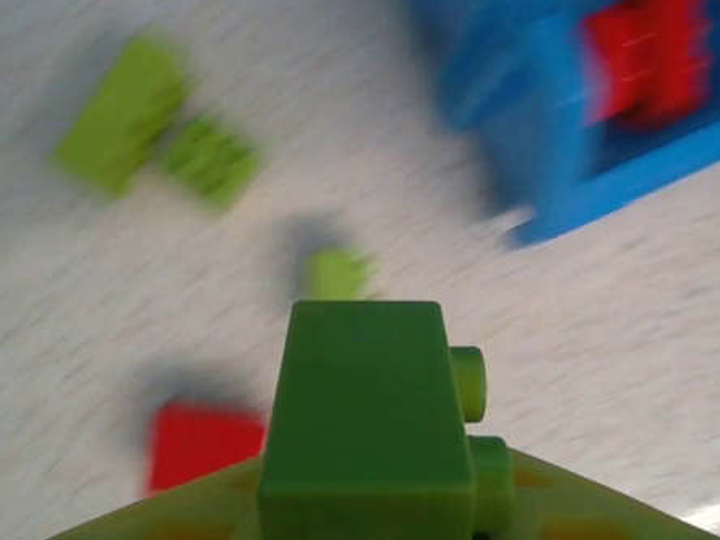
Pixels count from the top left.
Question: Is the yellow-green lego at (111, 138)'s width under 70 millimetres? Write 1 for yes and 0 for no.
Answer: 1

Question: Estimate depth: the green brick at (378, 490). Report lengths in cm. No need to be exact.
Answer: 6 centimetres.

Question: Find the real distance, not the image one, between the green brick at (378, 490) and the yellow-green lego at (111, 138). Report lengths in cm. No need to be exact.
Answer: 22 centimetres.

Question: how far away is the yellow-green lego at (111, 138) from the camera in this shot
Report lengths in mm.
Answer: 238 millimetres.

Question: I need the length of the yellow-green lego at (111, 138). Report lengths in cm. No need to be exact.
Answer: 6 centimetres.

